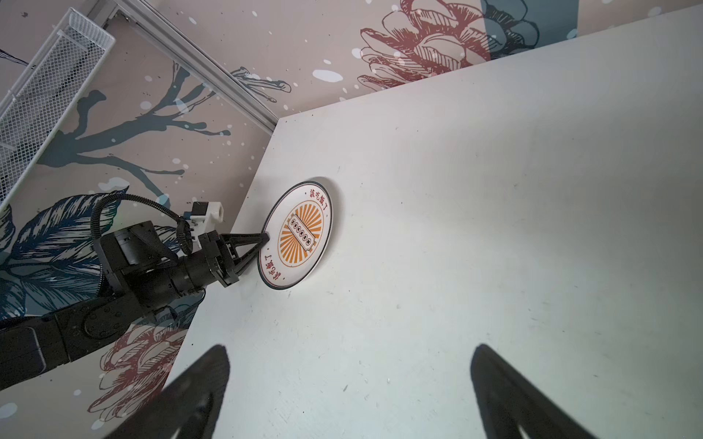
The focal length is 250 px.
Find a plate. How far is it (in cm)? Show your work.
Position in the image: (298, 221)
Edge pixels: (275, 288), (315, 182)
Size in the image = sqrt((315 - 275)^2 + (288 - 182)^2) = 113 px
Actual size: about 18.6 cm
Depth = focal length * actual size / size in the image = 250 * 18.6 / 113 = 41.2 cm
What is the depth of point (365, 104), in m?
0.450
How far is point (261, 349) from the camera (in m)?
0.383
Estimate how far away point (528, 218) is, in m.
0.234
